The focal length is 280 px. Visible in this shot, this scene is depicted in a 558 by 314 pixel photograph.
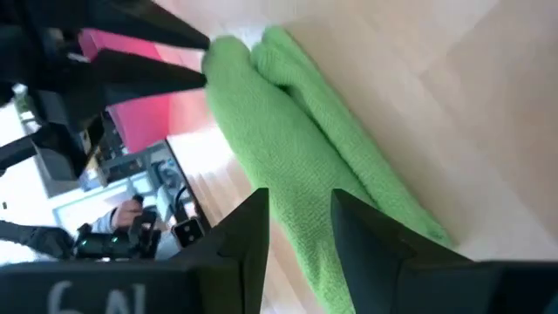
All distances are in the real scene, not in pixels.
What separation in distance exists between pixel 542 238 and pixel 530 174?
2.5cm

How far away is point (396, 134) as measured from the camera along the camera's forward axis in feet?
0.440

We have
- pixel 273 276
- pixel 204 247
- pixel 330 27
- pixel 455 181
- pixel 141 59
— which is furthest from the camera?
pixel 273 276

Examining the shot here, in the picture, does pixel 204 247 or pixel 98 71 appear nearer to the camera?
pixel 204 247

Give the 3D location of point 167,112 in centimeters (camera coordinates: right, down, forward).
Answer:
(-16.9, -7.3, 45.3)

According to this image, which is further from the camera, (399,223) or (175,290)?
(399,223)

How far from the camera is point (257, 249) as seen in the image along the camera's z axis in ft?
0.243

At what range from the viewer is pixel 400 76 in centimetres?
12.2

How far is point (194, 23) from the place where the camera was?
0.267 meters

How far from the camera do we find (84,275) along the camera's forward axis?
0.113 feet

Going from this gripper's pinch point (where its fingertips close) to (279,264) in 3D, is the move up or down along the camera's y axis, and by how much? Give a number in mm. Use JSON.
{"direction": "down", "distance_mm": 98}

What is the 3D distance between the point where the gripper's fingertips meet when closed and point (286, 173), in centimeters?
4.4

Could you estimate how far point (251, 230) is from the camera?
0.230 feet

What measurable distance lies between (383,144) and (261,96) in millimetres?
71

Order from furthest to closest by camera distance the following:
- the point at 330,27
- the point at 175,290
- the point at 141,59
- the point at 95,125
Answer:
the point at 95,125
the point at 141,59
the point at 330,27
the point at 175,290

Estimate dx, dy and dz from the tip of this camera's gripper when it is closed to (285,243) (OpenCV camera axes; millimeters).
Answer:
(1, 66, 166)

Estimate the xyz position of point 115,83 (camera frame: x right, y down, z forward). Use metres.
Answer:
(-0.093, -0.044, 0.165)

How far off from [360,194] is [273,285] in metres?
0.247

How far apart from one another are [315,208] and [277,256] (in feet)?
0.582

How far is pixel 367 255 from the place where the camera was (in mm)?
74

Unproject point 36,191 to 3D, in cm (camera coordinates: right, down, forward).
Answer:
(-264.1, 37.9, 311.6)

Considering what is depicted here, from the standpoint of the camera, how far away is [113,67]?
16.4cm

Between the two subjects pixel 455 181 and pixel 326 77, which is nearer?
pixel 455 181

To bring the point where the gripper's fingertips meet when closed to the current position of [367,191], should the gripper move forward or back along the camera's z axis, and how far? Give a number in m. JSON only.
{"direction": "forward", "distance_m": 0.034}

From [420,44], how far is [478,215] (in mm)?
74

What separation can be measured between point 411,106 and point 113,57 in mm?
165

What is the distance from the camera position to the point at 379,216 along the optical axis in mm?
78
